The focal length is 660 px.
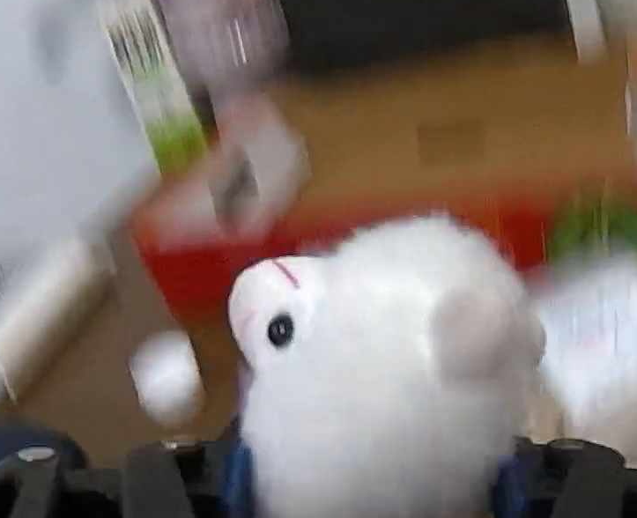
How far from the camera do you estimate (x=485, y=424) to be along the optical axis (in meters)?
0.101

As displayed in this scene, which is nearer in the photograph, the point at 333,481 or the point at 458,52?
the point at 333,481

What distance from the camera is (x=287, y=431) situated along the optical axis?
10.4cm

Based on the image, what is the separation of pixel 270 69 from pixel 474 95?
222 mm

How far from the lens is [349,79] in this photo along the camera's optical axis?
597 mm

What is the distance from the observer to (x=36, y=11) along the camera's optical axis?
2.692 feet

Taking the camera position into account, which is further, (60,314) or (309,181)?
(309,181)

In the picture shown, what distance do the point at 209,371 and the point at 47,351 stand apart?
16.8 centimetres

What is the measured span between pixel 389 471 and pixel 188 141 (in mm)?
672

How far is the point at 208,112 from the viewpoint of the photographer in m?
0.723

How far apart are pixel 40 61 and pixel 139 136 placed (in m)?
0.199

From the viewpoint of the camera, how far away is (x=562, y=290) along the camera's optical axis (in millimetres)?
269

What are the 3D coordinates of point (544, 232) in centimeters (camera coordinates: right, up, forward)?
(11.4, 1.4, 31.9)

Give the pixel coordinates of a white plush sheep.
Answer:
(372,373)

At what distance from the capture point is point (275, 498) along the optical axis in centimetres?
10.2

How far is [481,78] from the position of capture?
503mm

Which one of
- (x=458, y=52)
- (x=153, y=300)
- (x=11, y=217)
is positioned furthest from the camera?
(x=11, y=217)

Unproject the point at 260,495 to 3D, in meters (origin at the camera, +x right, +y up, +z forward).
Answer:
(-0.010, -0.039, 0.104)
